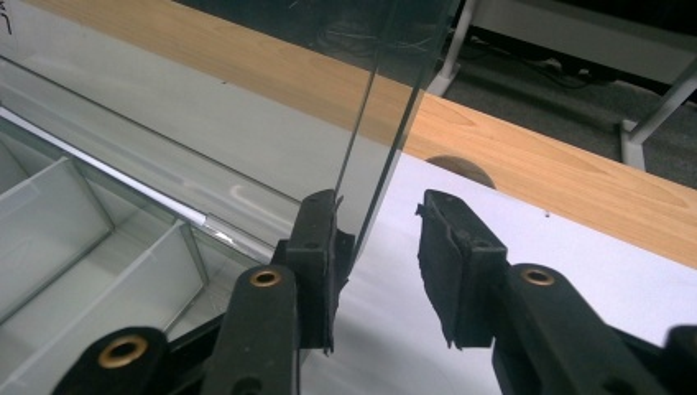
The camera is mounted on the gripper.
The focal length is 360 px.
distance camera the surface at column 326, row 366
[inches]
~4.9 inches
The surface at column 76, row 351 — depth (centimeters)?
~8.7 centimeters
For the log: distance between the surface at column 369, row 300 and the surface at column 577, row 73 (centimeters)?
~196.2 centimeters
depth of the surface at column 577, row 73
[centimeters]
~165.9 centimeters
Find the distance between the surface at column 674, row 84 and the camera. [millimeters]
~1212 millimeters
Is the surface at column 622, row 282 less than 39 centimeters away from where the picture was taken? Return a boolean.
true
